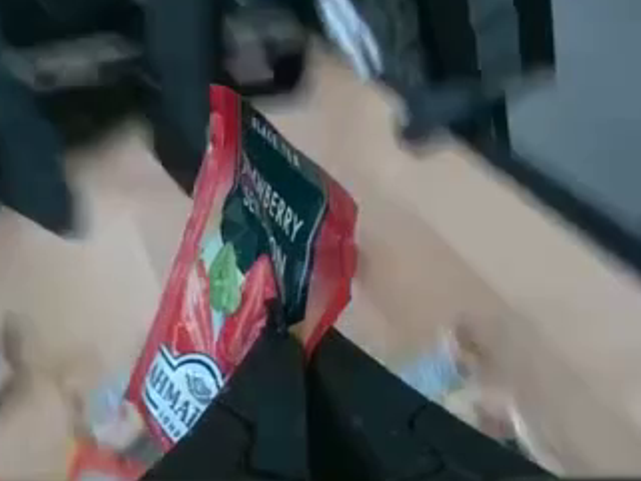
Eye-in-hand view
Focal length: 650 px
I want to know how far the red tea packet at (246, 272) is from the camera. 11.1cm.
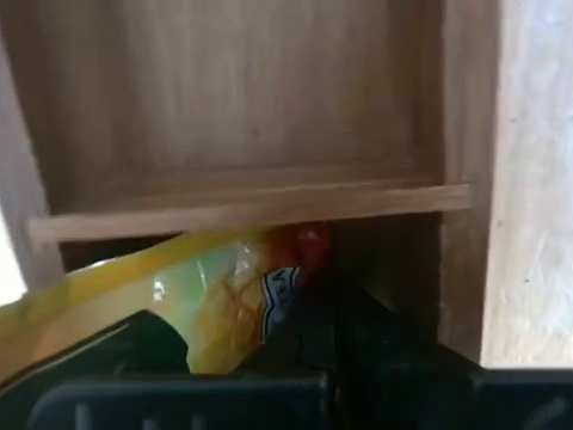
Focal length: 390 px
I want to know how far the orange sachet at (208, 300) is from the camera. 8.4cm.
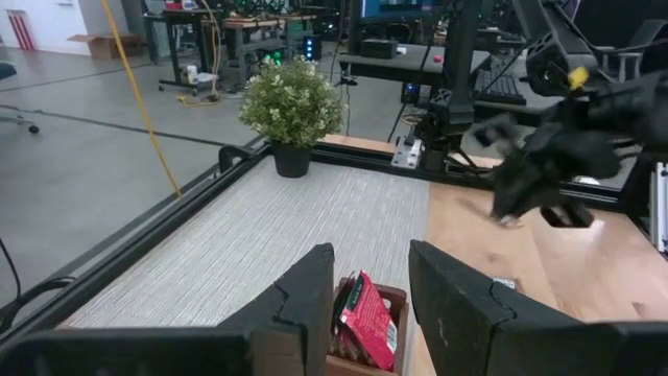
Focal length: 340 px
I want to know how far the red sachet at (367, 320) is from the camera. 28.3cm.
